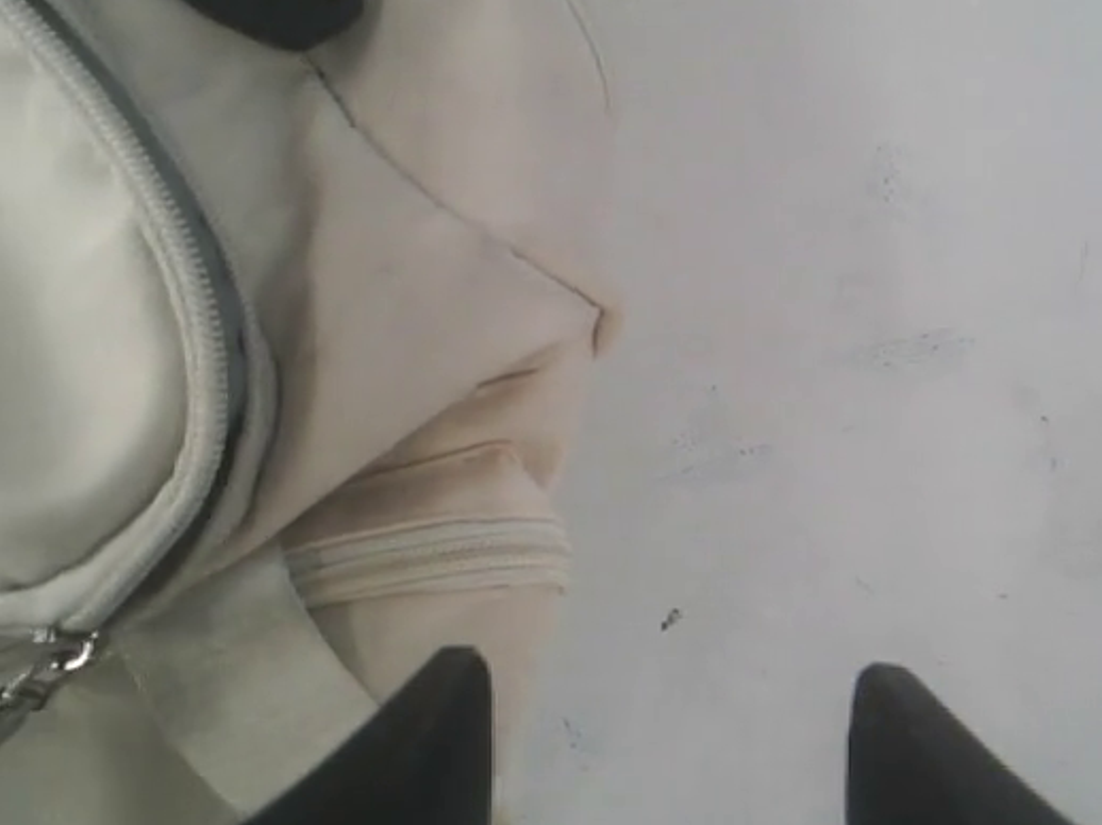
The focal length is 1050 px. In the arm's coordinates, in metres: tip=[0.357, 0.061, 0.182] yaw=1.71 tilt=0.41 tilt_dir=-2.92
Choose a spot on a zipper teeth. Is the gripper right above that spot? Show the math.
Zipper teeth: at (162, 211)
Where the gripper would land: (681, 604)
Offset right in the image ≈ -0.080 m
Offset up in the image ≈ 0.071 m
Image right, in the arm's axes = (cos(yaw), sin(yaw)) = (cos(1.71), sin(1.71)) = (-0.139, 0.990)
Image up, in the arm's axes = (-sin(yaw), cos(yaw)) = (-0.990, -0.139)
Move = offset right × image right + offset up × image up = -0.080 × (-0.139, 0.990) + 0.071 × (-0.990, -0.139) = (-0.059, -0.089) m
New position = tip + move = (0.357, 0.061) + (-0.059, -0.089) = (0.298, -0.028) m
Distance to move = √((-0.059)² + (-0.089)²) = 0.107 m
Lined up (within 0.02 m)? 0.107 ≥ 0.02, so no
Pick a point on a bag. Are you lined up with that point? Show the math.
Bag: at (301, 302)
Where the gripper would land: (681, 604)
Offset right in the image ≈ -0.062 m
Offset up in the image ≈ 0.058 m
Image right, in the arm's axes = (cos(yaw), sin(yaw)) = (cos(1.71), sin(1.71)) = (-0.139, 0.990)
Image up, in the arm's axes = (-sin(yaw), cos(yaw)) = (-0.990, -0.139)
Move = offset right × image right + offset up × image up = -0.062 × (-0.139, 0.990) + 0.058 × (-0.990, -0.139) = (-0.049, -0.069) m
New position = tip + move = (0.357, 0.061) + (-0.049, -0.069) = (0.308, -0.008) m
Distance to move = √((-0.049)² + (-0.069)²) = 0.085 m
Lined up (within 0.02 m)? 0.085 ≥ 0.02, so no
